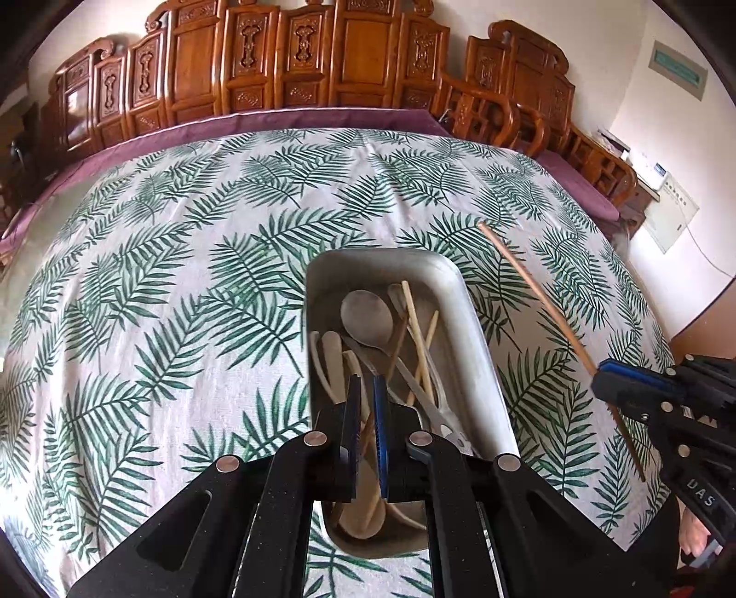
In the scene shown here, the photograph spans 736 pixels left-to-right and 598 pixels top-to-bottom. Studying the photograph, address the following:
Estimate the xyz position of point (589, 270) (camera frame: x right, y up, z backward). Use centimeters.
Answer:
(36.2, 7.0, -35.4)

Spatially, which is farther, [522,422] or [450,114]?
[450,114]

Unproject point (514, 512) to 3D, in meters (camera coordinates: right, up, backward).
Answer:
(0.034, -0.047, -0.048)

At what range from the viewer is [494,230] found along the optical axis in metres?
0.35

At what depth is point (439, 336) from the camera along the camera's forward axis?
0.24 metres

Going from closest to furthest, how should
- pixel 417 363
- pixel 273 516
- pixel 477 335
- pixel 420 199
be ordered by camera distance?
pixel 273 516
pixel 477 335
pixel 417 363
pixel 420 199

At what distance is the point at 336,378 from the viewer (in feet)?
0.67

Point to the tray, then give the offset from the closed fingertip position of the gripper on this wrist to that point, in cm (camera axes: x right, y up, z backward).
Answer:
(479, 368), offset (8.1, -0.5, -6.0)

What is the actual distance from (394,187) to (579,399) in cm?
35.7

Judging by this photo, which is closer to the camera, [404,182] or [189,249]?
[189,249]

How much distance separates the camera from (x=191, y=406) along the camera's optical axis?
0.594ft

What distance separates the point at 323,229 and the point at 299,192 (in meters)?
0.09

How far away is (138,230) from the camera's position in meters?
0.28

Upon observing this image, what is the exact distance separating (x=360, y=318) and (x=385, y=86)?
3.745 ft

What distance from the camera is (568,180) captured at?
0.82 meters

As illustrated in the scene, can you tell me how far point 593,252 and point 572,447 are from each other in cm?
37.9

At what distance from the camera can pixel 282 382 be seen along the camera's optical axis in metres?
0.21

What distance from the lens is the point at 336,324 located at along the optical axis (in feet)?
0.77
